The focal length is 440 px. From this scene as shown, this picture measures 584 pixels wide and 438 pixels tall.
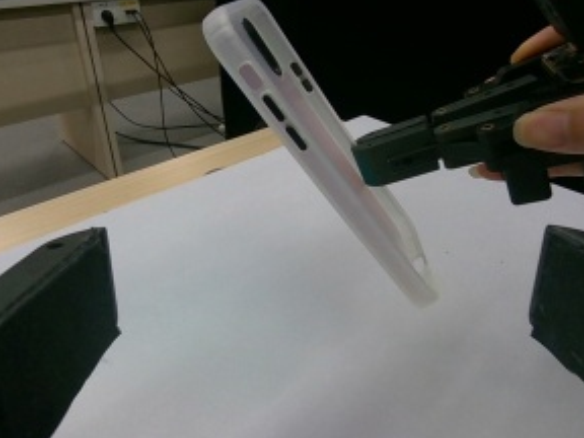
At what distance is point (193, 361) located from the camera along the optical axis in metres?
0.294

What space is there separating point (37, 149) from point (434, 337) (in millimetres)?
2234

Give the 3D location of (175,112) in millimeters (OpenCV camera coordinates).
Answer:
(-551, -505, 2070)

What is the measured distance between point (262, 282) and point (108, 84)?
62.05 inches

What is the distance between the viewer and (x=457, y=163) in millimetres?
203

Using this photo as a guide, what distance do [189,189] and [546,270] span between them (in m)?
0.427

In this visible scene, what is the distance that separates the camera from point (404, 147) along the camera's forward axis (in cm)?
21.4

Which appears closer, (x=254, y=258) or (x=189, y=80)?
(x=254, y=258)

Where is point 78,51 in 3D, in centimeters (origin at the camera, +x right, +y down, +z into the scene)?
(-77.3, -60.6, 156.6)

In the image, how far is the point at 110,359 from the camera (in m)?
0.293

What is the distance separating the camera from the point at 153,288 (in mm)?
350

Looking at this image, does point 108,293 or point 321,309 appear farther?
point 321,309

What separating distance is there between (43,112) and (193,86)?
63.6cm

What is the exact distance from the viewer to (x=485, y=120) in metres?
0.192

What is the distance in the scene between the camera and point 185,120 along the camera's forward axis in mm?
2118

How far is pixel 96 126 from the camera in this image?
5.598 ft

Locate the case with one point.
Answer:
[315,140]

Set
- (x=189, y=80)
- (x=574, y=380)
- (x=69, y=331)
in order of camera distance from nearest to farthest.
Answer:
1. (x=69, y=331)
2. (x=574, y=380)
3. (x=189, y=80)
